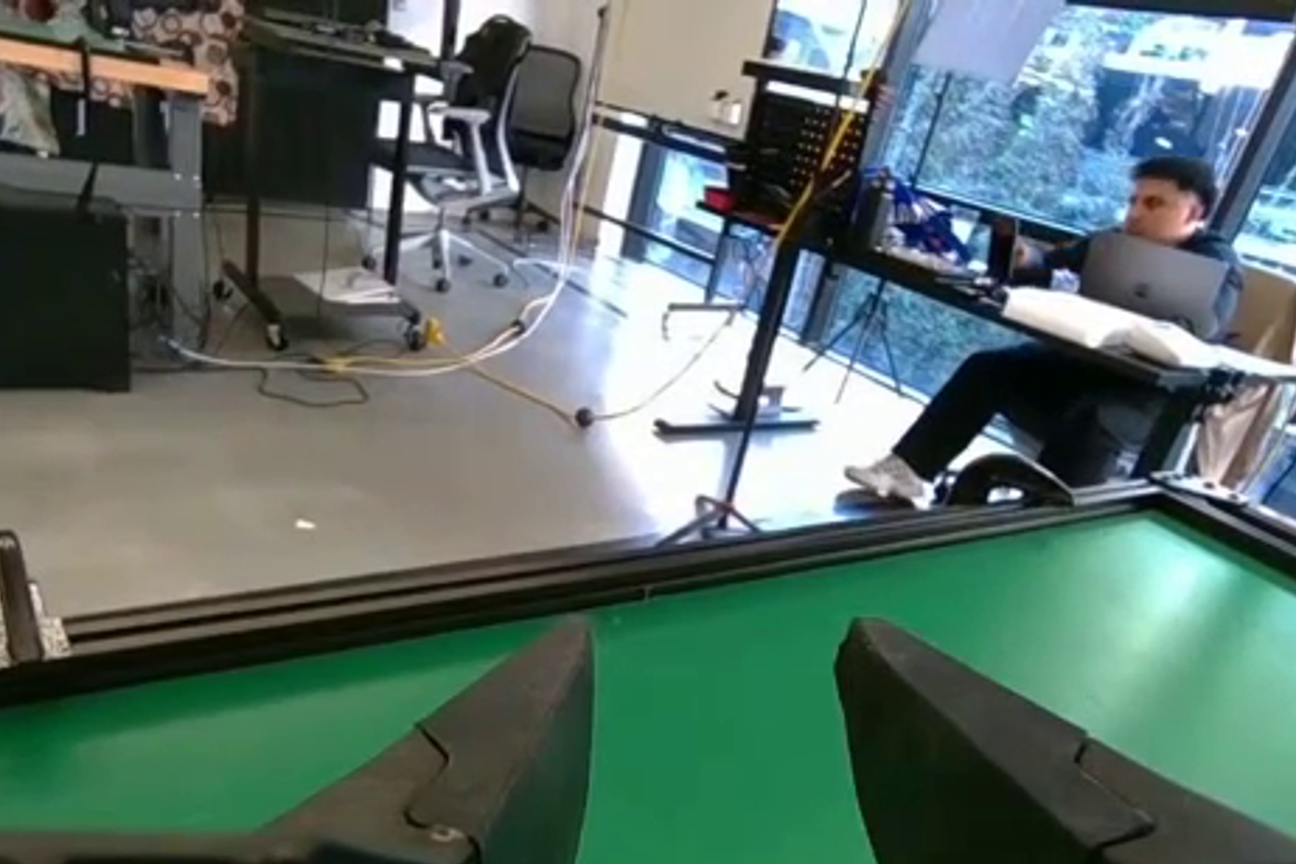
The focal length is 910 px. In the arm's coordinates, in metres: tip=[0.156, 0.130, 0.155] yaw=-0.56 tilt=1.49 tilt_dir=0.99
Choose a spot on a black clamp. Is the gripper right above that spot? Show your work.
Black clamp: at (21, 635)
Going straight down, the gripper lands: below the image
Gap right in the image ≈ -0.182 m
Gap up in the image ≈ 0.160 m
Image right, in the arm's axes = (cos(yaw), sin(yaw)) = (cos(-0.56), sin(-0.56)) = (0.847, -0.531)
Image up, in the arm's axes = (-sin(yaw), cos(yaw)) = (0.531, 0.847)
Move = gap right * image right + gap up * image up = -0.182 * (0.847, -0.531) + 0.160 * (0.531, 0.847) = (-0.069, 0.232) m
Target = tip + move = (0.156, 0.130) + (-0.069, 0.232) = (0.087, 0.362) m
Distance to move = sqrt((-0.069)^2 + 0.232^2) = 0.242 m
Lined up (within 0.02 m)? 0.242 >= 0.02, so no
